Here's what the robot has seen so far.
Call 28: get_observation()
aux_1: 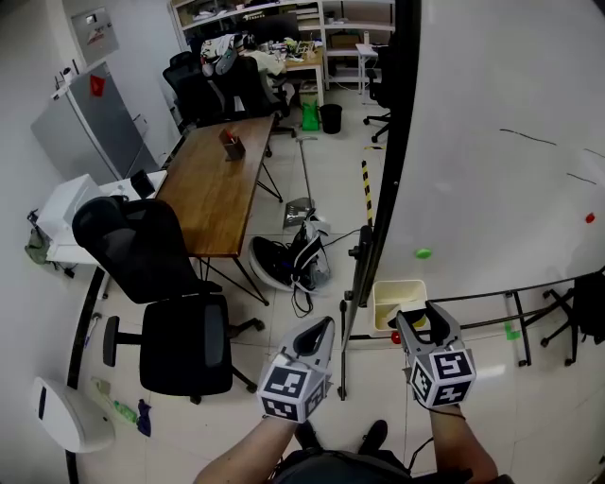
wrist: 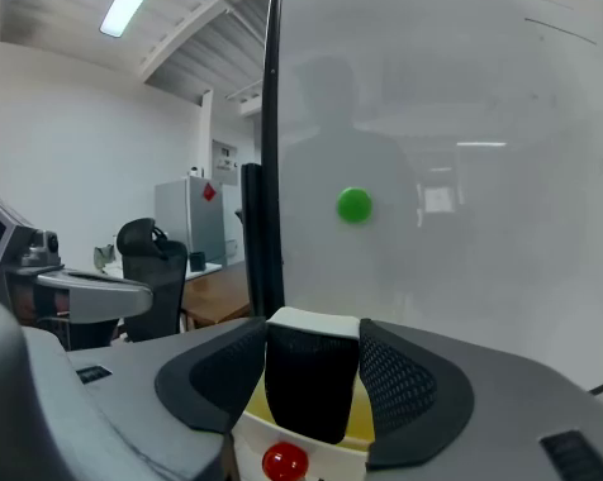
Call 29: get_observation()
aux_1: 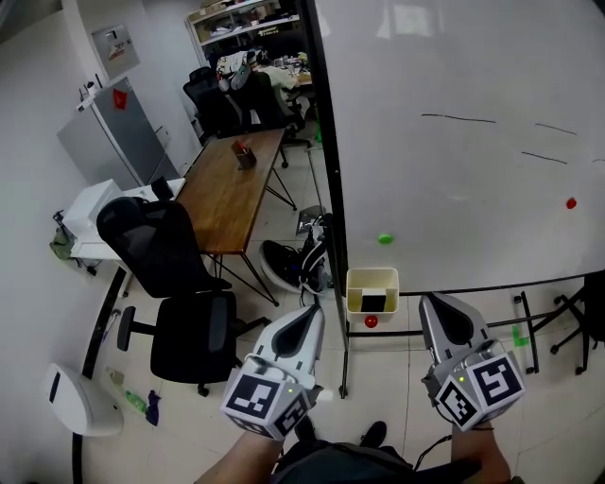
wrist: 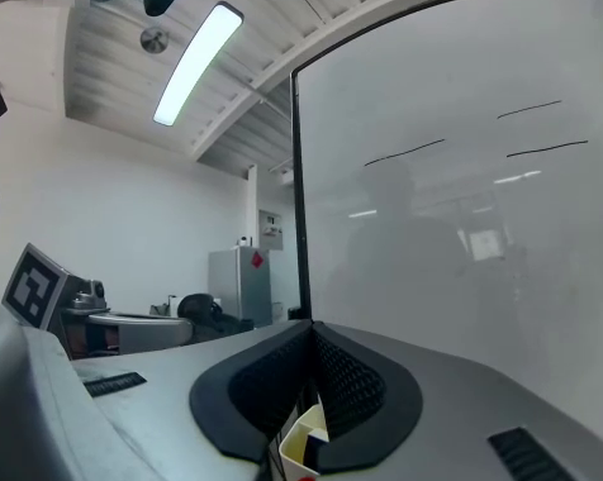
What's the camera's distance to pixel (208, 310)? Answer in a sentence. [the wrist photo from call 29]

The depth is 950 millimeters.

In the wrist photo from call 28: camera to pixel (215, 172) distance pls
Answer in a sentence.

The camera is 2646 millimeters from pixel (215, 172).

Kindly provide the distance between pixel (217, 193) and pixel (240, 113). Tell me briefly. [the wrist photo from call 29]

Approximately 1443 millimeters.

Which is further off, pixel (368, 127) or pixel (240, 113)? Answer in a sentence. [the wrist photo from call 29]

Pixel (240, 113), it's more distant.

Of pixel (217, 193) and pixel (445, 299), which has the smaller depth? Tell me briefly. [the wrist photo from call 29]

Going with pixel (445, 299).

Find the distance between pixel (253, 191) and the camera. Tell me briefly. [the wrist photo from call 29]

Roughly 3223 millimeters from the viewpoint.

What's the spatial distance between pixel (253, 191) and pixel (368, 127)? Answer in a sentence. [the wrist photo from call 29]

I'd say 3153 millimeters.

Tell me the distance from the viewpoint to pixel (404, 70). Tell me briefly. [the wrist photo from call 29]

Around 243 millimeters.

